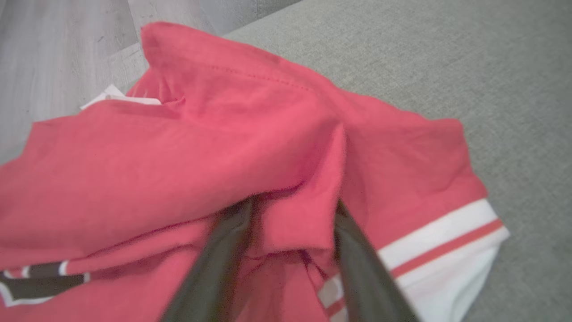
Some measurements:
Between the surface at (x=495, y=203) and the surface at (x=136, y=197), the greater distance from the camera belongs to the surface at (x=495, y=203).
The surface at (x=116, y=193) lies at roughly 3 inches from the camera.
In this image, the depth of the surface at (x=244, y=167) is roughly 3 inches.
The distance between the lens and the surface at (x=107, y=61) is 30 inches.
The surface at (x=507, y=21) and the surface at (x=218, y=62) differ in depth, and the closer of them is the surface at (x=218, y=62).
The surface at (x=107, y=61) and the surface at (x=495, y=203) sit about 43 inches from each other.
